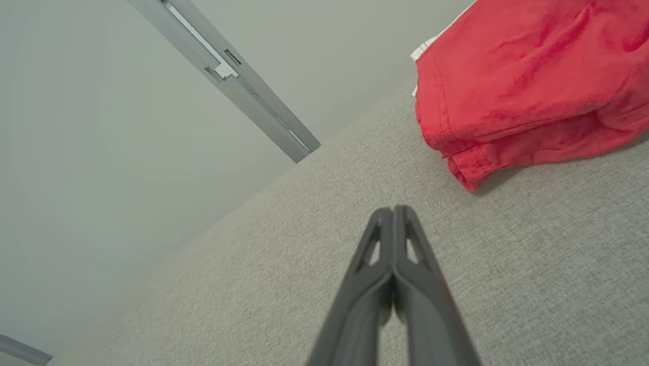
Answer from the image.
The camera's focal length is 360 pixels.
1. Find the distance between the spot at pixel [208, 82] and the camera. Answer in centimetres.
67.0 cm
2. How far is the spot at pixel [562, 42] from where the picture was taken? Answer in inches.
7.7 in
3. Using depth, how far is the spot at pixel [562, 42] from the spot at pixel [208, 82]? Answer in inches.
23.2 in
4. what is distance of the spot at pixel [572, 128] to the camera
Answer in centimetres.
18.5 cm
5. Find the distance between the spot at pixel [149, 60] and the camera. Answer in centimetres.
64.7 cm
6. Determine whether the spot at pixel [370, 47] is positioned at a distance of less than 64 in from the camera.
Yep
